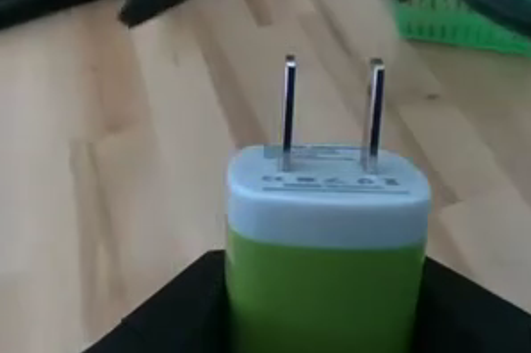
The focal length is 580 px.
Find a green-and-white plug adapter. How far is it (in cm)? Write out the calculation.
Pixel: (330, 202)
Endpoints: (229, 233), (425, 238)
Apparent size = sqrt((425 - 229)^2 + (238 - 233)^2) = 196 px
Actual size: about 2.7 cm
Distance from the camera = focal length * actual size / apparent size = 580 * 2.7 / 196 = 8.0 cm
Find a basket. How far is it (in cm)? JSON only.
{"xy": [437, 20], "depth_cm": 35.8}
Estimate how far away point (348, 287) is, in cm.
7.9
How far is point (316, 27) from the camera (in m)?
0.41
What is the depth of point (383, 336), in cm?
8.1
